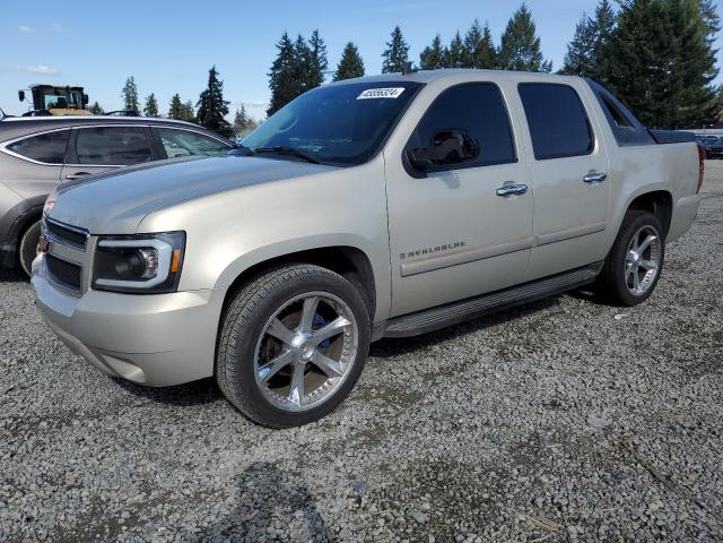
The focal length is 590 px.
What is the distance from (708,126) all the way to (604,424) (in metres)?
70.8

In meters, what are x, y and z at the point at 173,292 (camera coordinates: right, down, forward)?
(-0.83, 0.09, 2.61)

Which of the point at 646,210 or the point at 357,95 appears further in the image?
the point at 646,210

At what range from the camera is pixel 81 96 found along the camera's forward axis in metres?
29.0

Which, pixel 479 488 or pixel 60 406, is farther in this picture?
pixel 60 406

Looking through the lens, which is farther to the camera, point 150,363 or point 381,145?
point 381,145

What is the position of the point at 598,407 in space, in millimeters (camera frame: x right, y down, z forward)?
(1303, 750, 3264)

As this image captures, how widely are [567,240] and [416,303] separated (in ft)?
4.64

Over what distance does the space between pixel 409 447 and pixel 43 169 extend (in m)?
4.69

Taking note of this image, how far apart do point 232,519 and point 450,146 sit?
2117mm

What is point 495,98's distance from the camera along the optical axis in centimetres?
389

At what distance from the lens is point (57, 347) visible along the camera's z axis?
4.12 meters

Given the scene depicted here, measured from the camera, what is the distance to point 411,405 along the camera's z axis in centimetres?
328

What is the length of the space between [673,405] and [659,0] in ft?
227

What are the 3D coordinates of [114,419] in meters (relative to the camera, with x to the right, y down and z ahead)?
(-1.31, 0.78, 3.15)

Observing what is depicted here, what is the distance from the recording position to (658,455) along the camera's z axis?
2779 millimetres

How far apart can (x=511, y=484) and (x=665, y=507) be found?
0.61 m

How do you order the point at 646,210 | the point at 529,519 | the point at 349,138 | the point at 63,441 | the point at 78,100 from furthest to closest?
the point at 78,100 → the point at 646,210 → the point at 349,138 → the point at 63,441 → the point at 529,519

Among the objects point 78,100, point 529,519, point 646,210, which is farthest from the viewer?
point 78,100

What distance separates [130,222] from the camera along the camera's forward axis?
2623 millimetres

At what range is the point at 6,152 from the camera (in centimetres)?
552

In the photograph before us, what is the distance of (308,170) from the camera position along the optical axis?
3.12 metres

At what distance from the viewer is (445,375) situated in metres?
3.68
